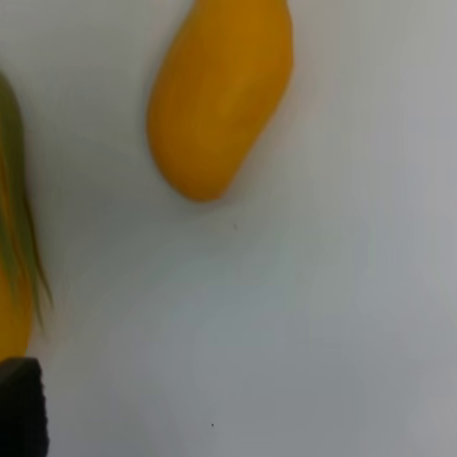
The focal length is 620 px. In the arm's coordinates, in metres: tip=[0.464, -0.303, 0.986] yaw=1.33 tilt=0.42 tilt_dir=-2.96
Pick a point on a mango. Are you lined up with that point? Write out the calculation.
Mango: pixel (221, 87)
Spot straight below the gripper: (357, 297)
Error right in the image ≈ -0.066 m
Error up in the image ≈ 0.115 m
Image right, in the arm's axes = (cos(yaw), sin(yaw)) = (cos(1.33), sin(1.33)) = (0.238, 0.971)
Image up, in the arm's axes = (-sin(yaw), cos(yaw)) = (-0.971, 0.238)
Move = error right × image right + error up × image up = -0.066 × (0.238, 0.971) + 0.115 × (-0.971, 0.238) = (-0.127, -0.037) m
Goal = tip + move = (0.464, -0.303) + (-0.127, -0.037) = (0.337, -0.340) m
Distance to move = √((-0.127)² + (-0.037)²) = 0.132 m
Lined up (within 0.02 m)? 0.132 ≥ 0.02, so no
